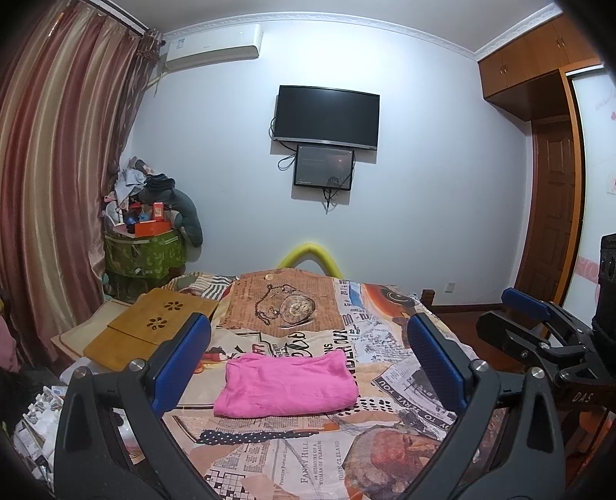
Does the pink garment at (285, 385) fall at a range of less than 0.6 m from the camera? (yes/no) yes
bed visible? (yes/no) yes
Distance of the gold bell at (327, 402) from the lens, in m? not in view
